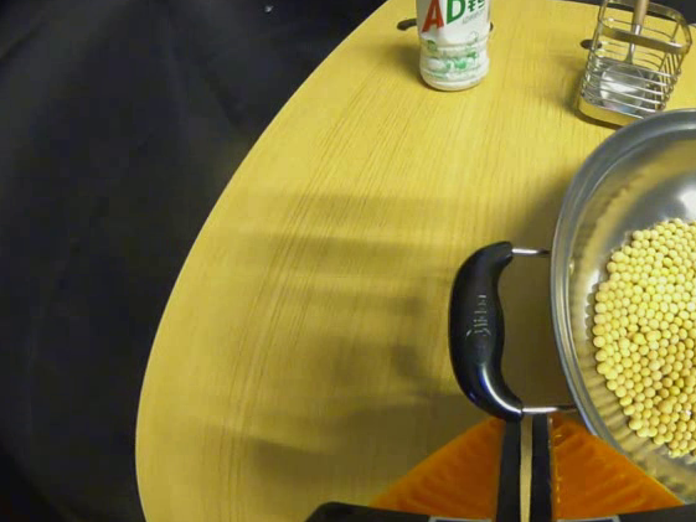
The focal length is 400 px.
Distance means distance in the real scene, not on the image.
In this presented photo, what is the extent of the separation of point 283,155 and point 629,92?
0.281 m

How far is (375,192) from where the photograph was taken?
0.271 meters

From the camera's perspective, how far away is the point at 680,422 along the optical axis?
133 millimetres

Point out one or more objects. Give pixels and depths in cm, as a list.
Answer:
- table (328, 252): 25.5 cm

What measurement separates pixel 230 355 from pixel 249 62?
0.617m

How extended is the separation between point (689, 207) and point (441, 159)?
0.180m

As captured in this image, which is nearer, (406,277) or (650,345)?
(650,345)

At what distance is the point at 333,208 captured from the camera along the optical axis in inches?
10.71

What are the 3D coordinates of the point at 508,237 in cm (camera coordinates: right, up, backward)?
(9.7, 1.6, -22.7)

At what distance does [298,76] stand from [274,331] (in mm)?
610

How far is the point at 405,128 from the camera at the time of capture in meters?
0.300

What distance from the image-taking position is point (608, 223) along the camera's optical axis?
184 mm

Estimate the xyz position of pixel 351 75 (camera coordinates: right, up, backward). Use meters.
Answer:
(-0.012, 0.204, -0.361)

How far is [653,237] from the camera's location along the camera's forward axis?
18.3 cm

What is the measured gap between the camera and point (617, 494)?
0.067 meters

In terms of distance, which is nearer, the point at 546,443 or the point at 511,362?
the point at 546,443

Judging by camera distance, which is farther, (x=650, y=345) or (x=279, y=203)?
(x=279, y=203)

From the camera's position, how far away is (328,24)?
1.868 ft
